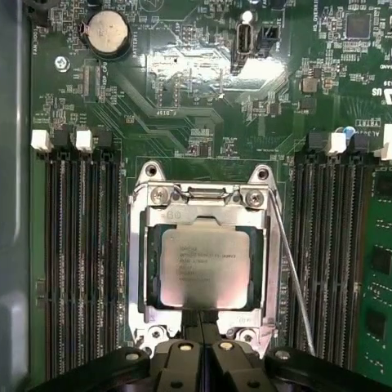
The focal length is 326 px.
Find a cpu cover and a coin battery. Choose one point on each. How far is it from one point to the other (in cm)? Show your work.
Cpu cover: at (204, 214), depth ≈ 15.7 cm
Coin battery: at (106, 33), depth ≈ 15.5 cm
Offset in the image plane ≈ 9.9 cm
Depth offset = 15.7 - 15.5 = 0.2 cm
Straight-line distance = √(offset in the image plane² + depth offset²) = √(9.9² + 0.2²) = 9.9 cm
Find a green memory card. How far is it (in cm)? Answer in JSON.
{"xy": [384, 286], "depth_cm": 14.3}
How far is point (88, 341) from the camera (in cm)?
16.7
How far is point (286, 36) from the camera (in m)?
0.159
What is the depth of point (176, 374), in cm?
9.3
